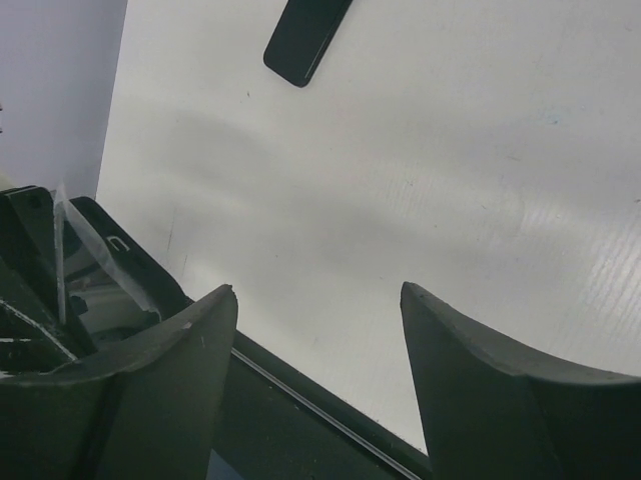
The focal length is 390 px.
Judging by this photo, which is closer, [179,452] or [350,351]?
[179,452]

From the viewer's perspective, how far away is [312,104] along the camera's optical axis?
0.40 meters

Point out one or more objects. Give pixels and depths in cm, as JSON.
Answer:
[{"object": "black flat slab", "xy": [305, 30], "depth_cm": 39.6}]

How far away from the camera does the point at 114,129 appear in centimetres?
60.6

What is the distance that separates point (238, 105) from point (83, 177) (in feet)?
1.38

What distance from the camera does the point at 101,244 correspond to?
142 millimetres

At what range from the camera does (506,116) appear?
0.30 meters

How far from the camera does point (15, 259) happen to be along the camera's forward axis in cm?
21.9

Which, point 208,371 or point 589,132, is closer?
point 208,371

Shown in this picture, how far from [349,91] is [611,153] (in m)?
0.22

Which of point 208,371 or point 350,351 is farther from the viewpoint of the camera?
point 350,351

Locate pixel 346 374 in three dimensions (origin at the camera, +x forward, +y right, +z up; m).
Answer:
(0.392, 0.025, -0.130)

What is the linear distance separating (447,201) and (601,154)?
111 millimetres

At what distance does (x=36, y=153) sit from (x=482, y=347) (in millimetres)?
766

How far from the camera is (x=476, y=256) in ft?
1.05

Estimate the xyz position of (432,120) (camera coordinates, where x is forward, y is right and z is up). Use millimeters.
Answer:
(336, 95, 108)

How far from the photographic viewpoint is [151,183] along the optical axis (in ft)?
1.83

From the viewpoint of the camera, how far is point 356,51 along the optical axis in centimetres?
37.3
